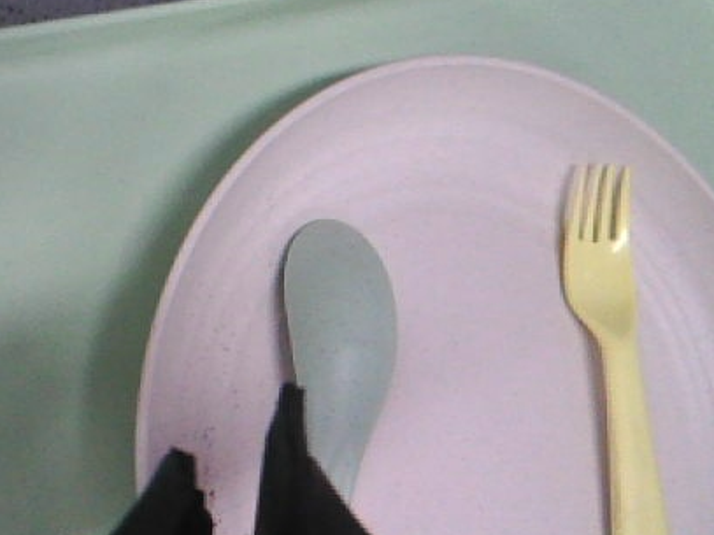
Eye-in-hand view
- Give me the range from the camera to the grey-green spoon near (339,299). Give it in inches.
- roughly 9in
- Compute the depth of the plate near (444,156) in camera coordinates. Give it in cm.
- roughly 27cm
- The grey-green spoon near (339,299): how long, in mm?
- roughly 67mm
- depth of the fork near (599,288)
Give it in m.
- roughly 0.29m
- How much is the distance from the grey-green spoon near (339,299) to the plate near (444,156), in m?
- roughly 0.07m
